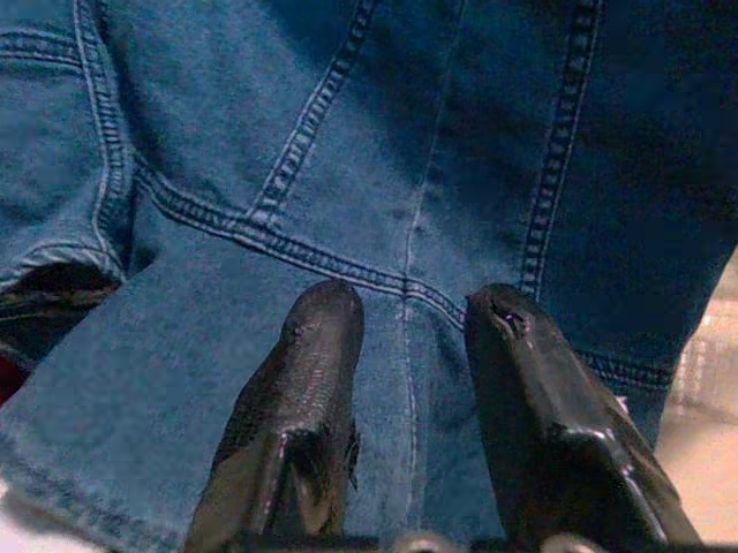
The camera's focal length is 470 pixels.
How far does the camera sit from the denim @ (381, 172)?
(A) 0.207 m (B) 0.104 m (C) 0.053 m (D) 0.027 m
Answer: A
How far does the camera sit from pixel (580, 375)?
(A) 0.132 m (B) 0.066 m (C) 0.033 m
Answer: B
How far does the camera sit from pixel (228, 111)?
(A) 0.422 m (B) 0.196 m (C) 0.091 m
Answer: B
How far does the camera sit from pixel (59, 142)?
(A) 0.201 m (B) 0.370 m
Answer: A
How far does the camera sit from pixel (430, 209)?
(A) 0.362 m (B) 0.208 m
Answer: B
